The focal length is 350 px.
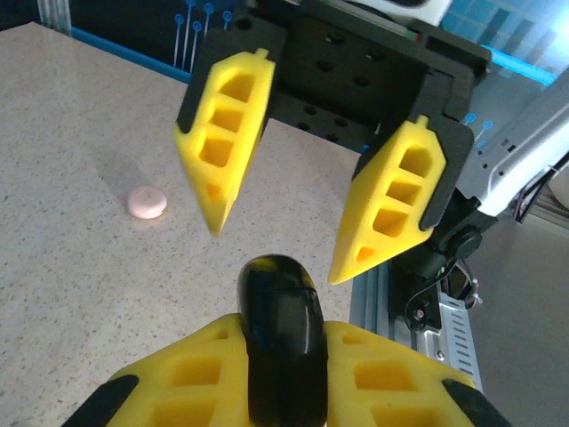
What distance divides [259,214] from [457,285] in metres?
0.308

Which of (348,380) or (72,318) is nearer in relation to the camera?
(348,380)

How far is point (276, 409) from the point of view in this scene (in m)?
0.072

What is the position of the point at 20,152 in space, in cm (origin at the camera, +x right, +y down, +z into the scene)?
(-33.8, -7.7, 43.8)

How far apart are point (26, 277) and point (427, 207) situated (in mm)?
374

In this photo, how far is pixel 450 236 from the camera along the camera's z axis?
1.345ft

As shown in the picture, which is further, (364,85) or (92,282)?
(92,282)

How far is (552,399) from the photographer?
420 millimetres

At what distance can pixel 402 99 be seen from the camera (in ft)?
0.458

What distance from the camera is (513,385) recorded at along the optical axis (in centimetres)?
41.8

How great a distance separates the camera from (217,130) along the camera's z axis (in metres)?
0.117

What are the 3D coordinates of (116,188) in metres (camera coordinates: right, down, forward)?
(-0.218, -0.032, 0.445)

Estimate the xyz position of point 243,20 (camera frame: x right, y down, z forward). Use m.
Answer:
(-0.015, -0.068, 0.121)

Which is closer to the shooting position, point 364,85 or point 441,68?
point 441,68

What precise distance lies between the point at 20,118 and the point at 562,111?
2.142 ft

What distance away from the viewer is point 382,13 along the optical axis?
132 millimetres

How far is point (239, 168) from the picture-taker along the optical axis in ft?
0.390

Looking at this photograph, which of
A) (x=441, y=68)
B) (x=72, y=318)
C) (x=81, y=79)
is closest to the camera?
(x=441, y=68)

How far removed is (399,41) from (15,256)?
1.302ft

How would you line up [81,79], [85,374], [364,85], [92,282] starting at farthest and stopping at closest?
[81,79], [92,282], [85,374], [364,85]

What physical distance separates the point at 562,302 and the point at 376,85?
61.7 cm

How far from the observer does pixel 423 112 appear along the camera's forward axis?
0.120 meters

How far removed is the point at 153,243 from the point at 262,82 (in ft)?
1.092
